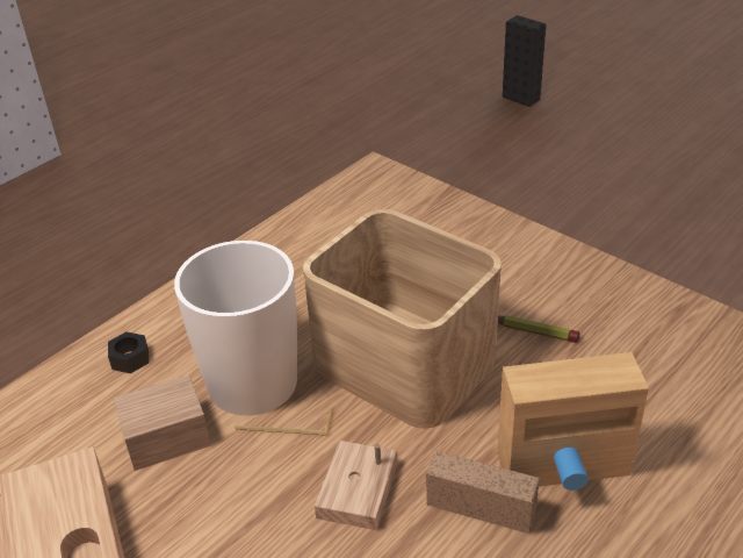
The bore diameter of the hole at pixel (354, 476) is 0.9 cm.
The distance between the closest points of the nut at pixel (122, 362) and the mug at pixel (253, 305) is 5.8 cm.
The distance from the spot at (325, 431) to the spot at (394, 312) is 15.0 cm.
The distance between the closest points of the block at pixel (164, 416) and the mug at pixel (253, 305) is 0.9 cm.
